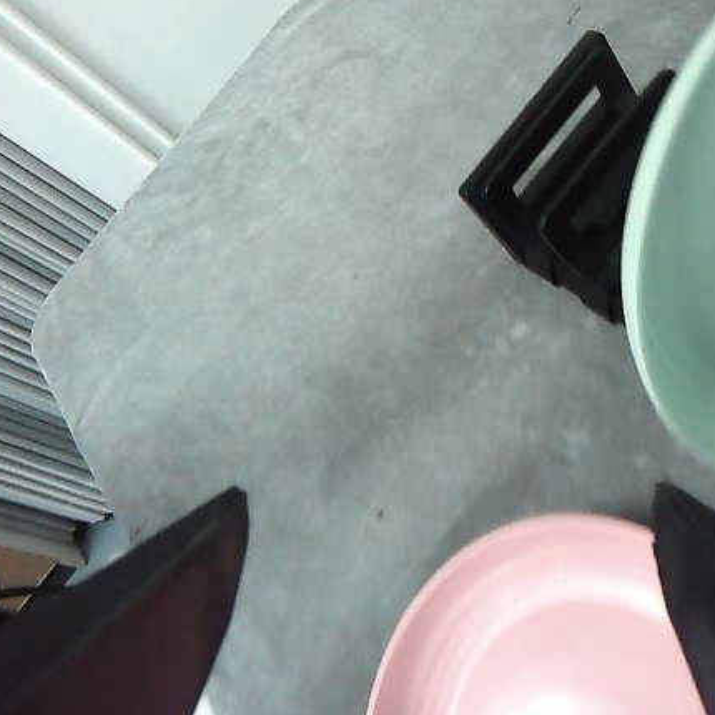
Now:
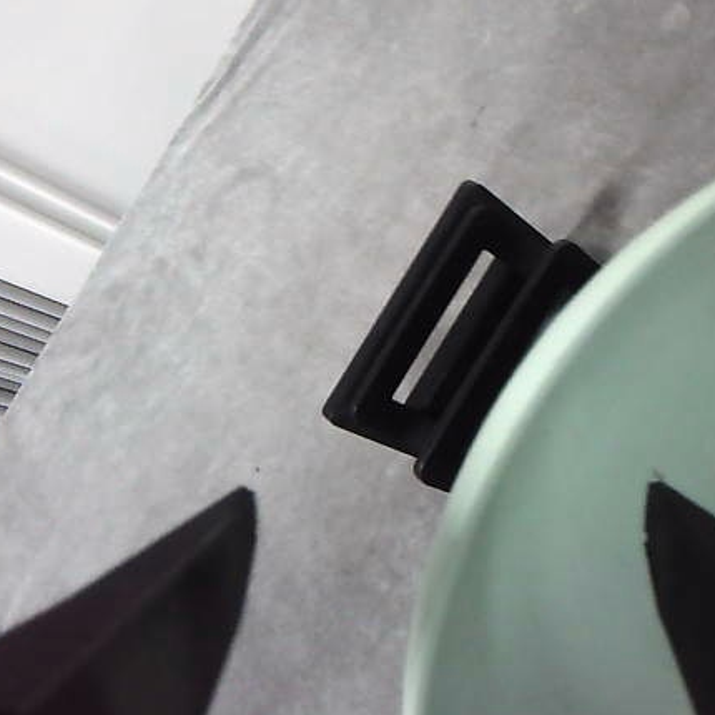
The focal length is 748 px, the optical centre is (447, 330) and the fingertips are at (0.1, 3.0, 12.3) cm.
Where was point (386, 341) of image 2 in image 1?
[513, 144]
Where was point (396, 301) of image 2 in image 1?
[521, 120]
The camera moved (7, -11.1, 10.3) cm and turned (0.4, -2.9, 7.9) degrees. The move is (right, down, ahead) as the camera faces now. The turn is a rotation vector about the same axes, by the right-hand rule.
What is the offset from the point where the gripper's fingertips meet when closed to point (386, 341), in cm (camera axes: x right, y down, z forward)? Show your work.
Match in image 1: (513, 144)
Lens distortion: small
With the camera's turn undone = (513, 144) rotated by (-0.4, 2.9, -7.9) degrees = (525, 139)
Shift in y = 139 - 341 = -202 px
Pixels from centre = 139 - 330 = -191 px
Depth = (focal length * move down - pixels from centre * move ahead) / shift = (748 * (-11.1) - (-191) * 10.3) / (-202) = (-8302.8 - (-1967.3)) / (-202) = -6335.5 / (-202) = 31.4 cm
Right of the camera = (x - centre x) * depth / focal length = (386 - 447) * 31.4 / 748 = -2.6 cm
Down from the camera = (y - centre y) * depth / focal length = (341 - 330) * 31.4 / 748 = 0.5 cm
From the fingertips = (right, down, depth) - fingertips = (-2.6, 0.5, 31.4) - (0.1, 3.0, 12.3) = (-2.7, -2.5, 19.1) cm
Would closing now pinch that exact spot? no
